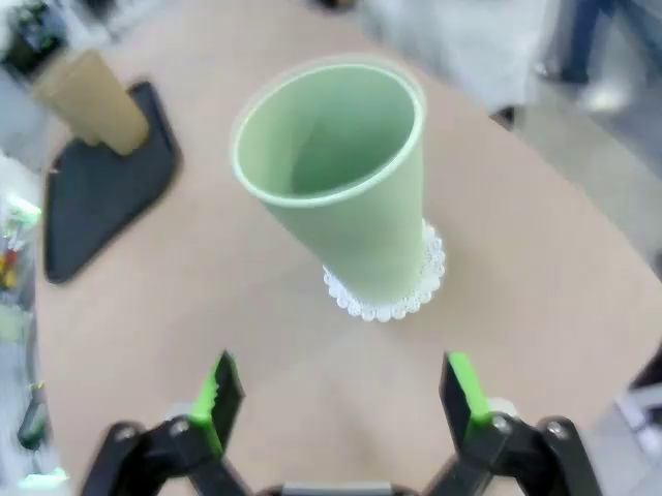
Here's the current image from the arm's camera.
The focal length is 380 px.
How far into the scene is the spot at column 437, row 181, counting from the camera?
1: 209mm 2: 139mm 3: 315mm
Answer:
3
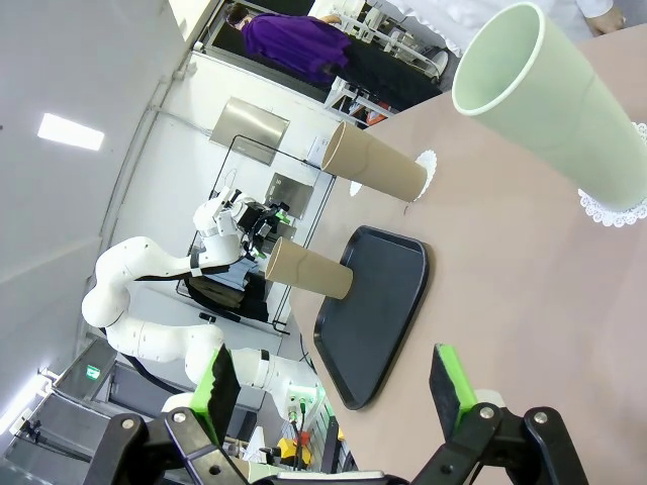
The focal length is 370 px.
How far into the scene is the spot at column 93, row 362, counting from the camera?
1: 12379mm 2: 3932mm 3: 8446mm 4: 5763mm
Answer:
2
